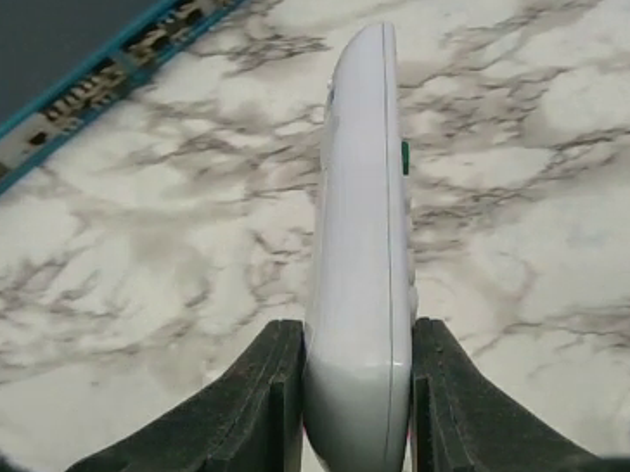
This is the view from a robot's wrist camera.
- Camera distance of the spot at pixel column 622, row 443 in cm? No need to be exact. Leave out the unit.
= 31
- Is the spot at pixel column 196, row 232 less than 100 cm away from where the picture was taken?
= Yes.
- the camera and the spot at pixel column 101, row 268 more than 83 cm apart?
= No.
